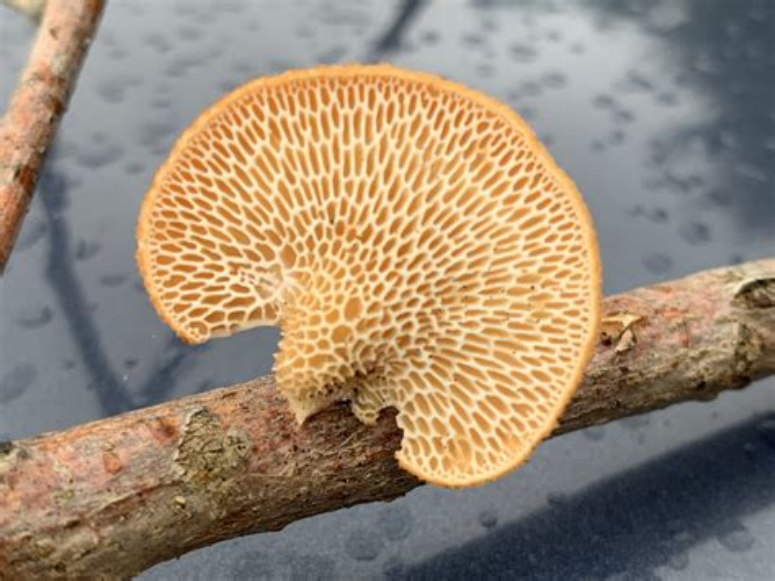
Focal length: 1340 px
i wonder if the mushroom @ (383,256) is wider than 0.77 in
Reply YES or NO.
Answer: YES
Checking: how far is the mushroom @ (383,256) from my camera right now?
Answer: Close to 13.4 cm.
